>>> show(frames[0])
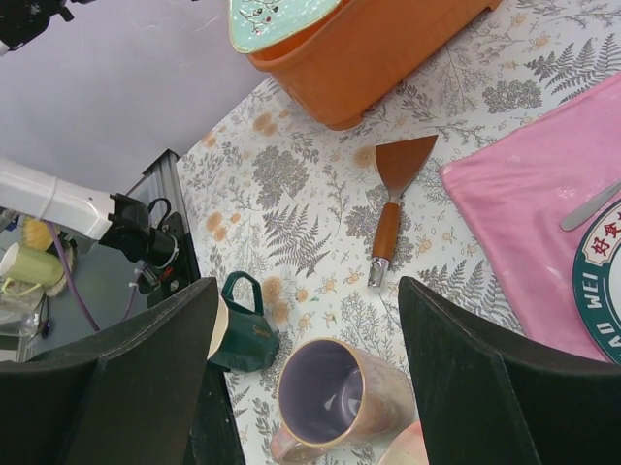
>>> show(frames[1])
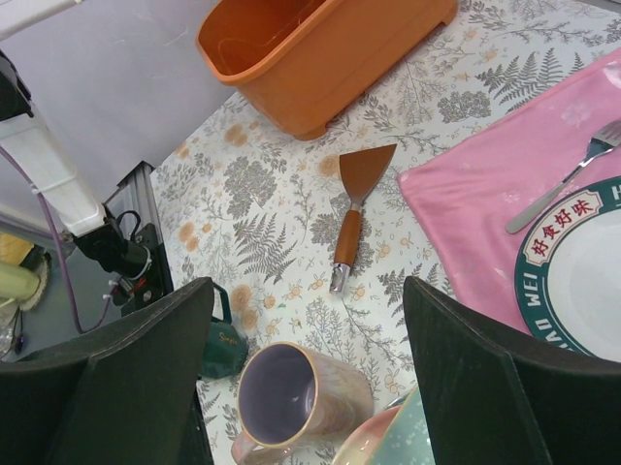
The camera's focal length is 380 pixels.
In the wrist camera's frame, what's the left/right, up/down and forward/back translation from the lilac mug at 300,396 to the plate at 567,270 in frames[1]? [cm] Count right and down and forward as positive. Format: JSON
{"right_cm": 24.3, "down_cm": -14.0, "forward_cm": -6.3}
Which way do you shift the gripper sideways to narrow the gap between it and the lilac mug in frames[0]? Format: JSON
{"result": "right"}
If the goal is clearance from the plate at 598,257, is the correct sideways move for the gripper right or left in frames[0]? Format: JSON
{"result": "left"}
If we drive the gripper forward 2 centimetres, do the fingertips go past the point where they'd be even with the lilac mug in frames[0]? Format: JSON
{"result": false}
